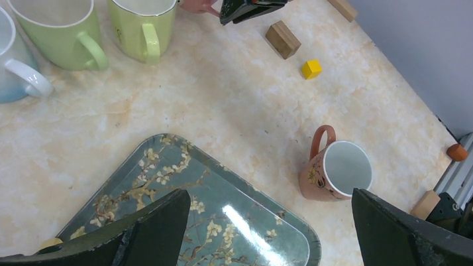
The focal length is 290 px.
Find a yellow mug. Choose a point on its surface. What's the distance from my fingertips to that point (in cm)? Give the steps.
Where the fingertips would meet: pixel (269, 196), depth ~ 14.9 cm
Yellow mug: pixel (142, 19), depth ~ 34.2 cm
Ahead = object depth - fingertip depth = 34.2 - 14.9 = 19.3 cm
Right of the fingertips ~ -15.3 cm
Down from the fingertips ~ -18.8 cm
Distance = sqrt(ahead**2 + right**2 + down**2) = sqrt(19.3**2 + (-15.3)**2 + (-18.8)**2) = 31.0 cm
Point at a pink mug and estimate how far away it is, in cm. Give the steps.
Pixel: (338, 170)
Opposite edges: (310, 159), (371, 180)
Size in the image = sqrt((371 - 310)**2 + (180 - 159)**2) = 65 px
Physical size ~ 9.2 cm
Distance from the camera = focal length * physical size / size in the image = 290 * 9.2 / 65 = 41.0 cm
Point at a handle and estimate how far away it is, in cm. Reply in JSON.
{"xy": [39, 89], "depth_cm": 31.4}
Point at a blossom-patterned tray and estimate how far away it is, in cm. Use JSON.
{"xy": [250, 255], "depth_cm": 40.5}
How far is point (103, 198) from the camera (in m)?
0.358
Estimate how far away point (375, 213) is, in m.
0.117
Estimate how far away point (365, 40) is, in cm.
65.0
